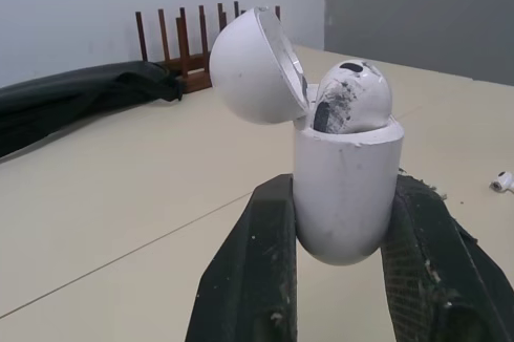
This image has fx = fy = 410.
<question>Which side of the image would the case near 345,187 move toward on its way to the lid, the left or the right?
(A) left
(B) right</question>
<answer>(A)</answer>
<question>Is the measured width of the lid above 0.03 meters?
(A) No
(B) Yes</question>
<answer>(A)</answer>
